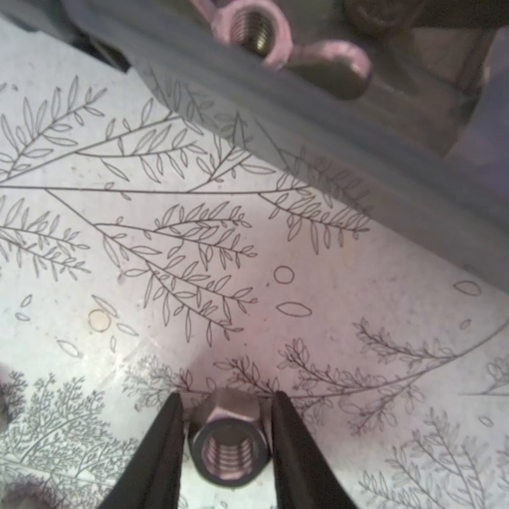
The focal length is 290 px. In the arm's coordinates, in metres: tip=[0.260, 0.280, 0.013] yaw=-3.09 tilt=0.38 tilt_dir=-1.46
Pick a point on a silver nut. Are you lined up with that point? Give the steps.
Silver nut: pixel (227, 444)
Where the gripper would land: (228, 412)
Error right in the image ≈ -0.001 m
Error up in the image ≈ -0.011 m
Image right, in the arm's axes = (cos(yaw), sin(yaw)) = (cos(-3.09), sin(-3.09)) = (-0.999, -0.052)
Image up, in the arm's axes = (-sin(yaw), cos(yaw)) = (0.052, -0.999)
Move = error right × image right + error up × image up = -0.001 × (-0.999, -0.052) + (-0.011) × (0.052, -0.999) = (0.000, 0.011) m
New position = tip + move = (0.260, 0.280) + (0.000, 0.011) = (0.260, 0.291) m
Length of the move = √(0.000² + 0.011²) = 0.011 m
Lined up (within 0.02 m)? 0.011 < 0.02, so yes
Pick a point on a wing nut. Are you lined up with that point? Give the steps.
Wing nut: pixel (264, 31)
Where the gripper would land: (228, 412)
Error right in the image ≈ 0.008 m
Error up in the image ≈ 0.103 m
Image right, in the arm's axes = (cos(yaw), sin(yaw)) = (cos(-3.09), sin(-3.09)) = (-0.999, -0.052)
Image up, in the arm's axes = (-sin(yaw), cos(yaw)) = (0.052, -0.999)
Move = error right × image right + error up × image up = 0.008 × (-0.999, -0.052) + 0.103 × (0.052, -0.999) = (-0.003, -0.103) m
New position = tip + move = (0.260, 0.280) + (-0.003, -0.103) = (0.257, 0.177) m
Length of the move = √((-0.003)² + (-0.103)²) = 0.103 m
Lined up (within 0.02 m)? 0.103 ≥ 0.02, so no
